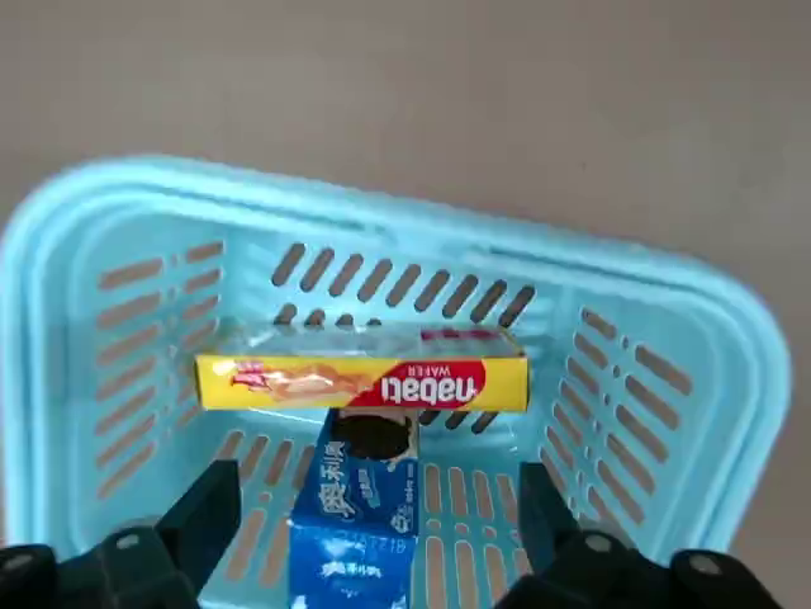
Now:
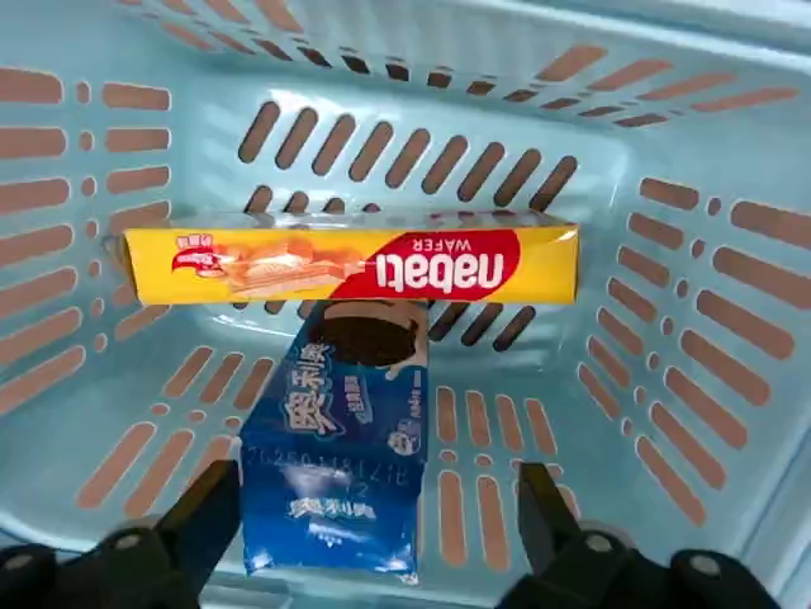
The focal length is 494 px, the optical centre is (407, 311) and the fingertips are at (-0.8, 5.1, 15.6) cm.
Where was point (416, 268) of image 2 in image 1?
[410, 387]
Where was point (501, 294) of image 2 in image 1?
[472, 405]
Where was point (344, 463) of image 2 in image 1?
[361, 538]
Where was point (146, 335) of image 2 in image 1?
[194, 424]
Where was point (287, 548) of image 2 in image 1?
[319, 598]
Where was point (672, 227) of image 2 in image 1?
[601, 351]
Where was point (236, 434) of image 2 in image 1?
[268, 507]
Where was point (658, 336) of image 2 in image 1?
[592, 432]
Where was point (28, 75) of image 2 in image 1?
[147, 261]
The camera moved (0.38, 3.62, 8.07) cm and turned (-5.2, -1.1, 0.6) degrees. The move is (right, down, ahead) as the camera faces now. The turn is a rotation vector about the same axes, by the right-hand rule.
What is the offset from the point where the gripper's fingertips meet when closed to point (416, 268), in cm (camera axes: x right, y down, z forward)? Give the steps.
Match in image 1: (410, 387)
Lens distortion: small
Without the rotation = (410, 387) rotated by (5.2, 1.1, -0.6) degrees = (420, 342)
Disparity in y = 342 - 268 = 74 px
Pixels from centre = 342 - 311 = 31 px
Depth = (focal length * move down - pixels from centre * move ahead) / disparity = (494 * 3.62 - 31 * 8.07) / 74 = (1788.28 - 250.17) / 74 = 1538.11 / 74 = 20.8 cm
Right of the camera = (x - centre x) * depth / focal length = (416 - 407) * 20.8 / 494 = 0.4 cm
Down from the camera = (y - centre y) * depth / focal length = (268 - 311) * 20.8 / 494 = -1.8 cm
From the fingertips = (right, down, depth) - fingertips = (0.4, -1.8, 20.8) - (-0.8, 5.1, 15.6) = (1.2, -6.9, 5.2) cm
Between the fingers? no
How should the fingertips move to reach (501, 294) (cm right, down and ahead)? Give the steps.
Match in image 1: (472, 405)
Lens distortion: small
Without the rotation = (472, 405) rotated by (5.2, 1.1, -0.6) degrees = (482, 359)
Disparity in y = 359 - 294 = 65 px
Pixels from centre = 359 - 311 = 48 px
Depth = (focal length * move down - pixels from centre * move ahead) / disparity = (494 * 3.62 - 48 * 8.07) / 65 = (1788.28 - 387.36) / 65 = 1400.92 / 65 = 21.6 cm
Right of the camera = (x - centre x) * depth / focal length = (501 - 407) * 21.6 / 494 = 4.1 cm
Down from the camera = (y - centre y) * depth / focal length = (294 - 311) * 21.6 / 494 = -0.7 cm
From the fingertips = (right, down, depth) - fingertips = (4.1, -0.7, 21.6) - (-0.8, 5.1, 15.6) = (4.9, -5.8, 6.0) cm
Between the fingers? no
